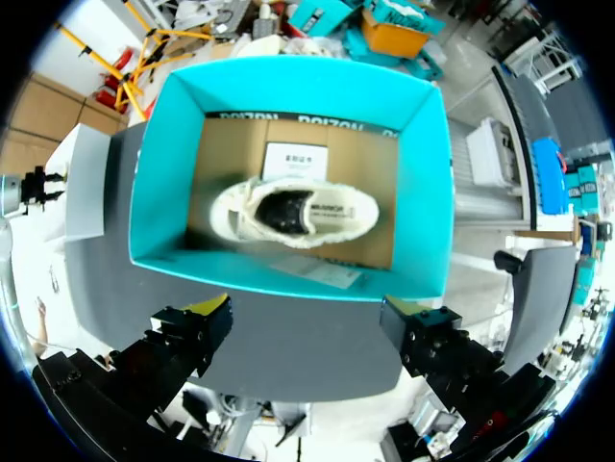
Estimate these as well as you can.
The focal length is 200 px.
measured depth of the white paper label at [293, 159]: 34.0 cm
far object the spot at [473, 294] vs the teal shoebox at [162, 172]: the spot at [473, 294]
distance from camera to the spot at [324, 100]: 27.4 cm
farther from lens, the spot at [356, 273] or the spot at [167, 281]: the spot at [167, 281]
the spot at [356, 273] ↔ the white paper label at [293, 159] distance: 21.5 cm
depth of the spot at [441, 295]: 19.0 cm
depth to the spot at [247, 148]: 33.9 cm
